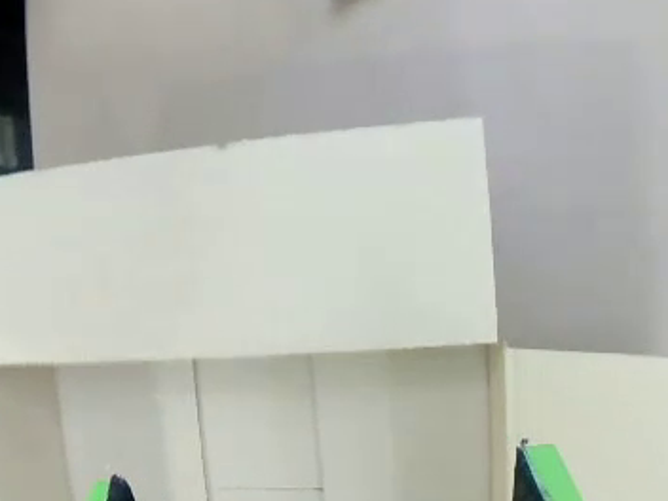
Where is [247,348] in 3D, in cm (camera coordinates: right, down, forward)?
(-4.9, 5.6, 38.6)

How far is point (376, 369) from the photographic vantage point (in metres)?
0.48

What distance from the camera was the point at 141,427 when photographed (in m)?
0.51

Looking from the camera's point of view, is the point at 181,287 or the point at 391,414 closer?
the point at 181,287

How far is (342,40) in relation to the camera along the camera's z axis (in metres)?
0.47

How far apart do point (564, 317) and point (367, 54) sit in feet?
0.75

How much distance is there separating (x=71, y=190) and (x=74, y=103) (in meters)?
0.15

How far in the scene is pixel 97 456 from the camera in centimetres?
52.1

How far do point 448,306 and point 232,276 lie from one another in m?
0.12

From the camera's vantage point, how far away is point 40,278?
0.40 metres

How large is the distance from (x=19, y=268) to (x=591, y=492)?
14.30 inches

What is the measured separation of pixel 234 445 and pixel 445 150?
28.3cm

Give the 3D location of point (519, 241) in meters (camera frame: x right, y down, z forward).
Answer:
(0.128, -0.007, 0.463)

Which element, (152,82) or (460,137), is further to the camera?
(152,82)

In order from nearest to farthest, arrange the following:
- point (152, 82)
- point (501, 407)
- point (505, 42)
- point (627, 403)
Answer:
1. point (627, 403)
2. point (501, 407)
3. point (505, 42)
4. point (152, 82)

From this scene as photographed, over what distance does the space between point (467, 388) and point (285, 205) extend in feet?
0.66

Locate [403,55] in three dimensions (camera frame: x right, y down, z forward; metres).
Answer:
(0.049, -0.136, 0.465)

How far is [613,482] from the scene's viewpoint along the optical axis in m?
0.33

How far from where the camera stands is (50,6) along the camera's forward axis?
1.645ft

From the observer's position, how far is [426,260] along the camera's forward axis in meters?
0.36

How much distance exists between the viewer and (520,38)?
0.45m

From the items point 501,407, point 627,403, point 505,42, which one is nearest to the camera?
point 627,403
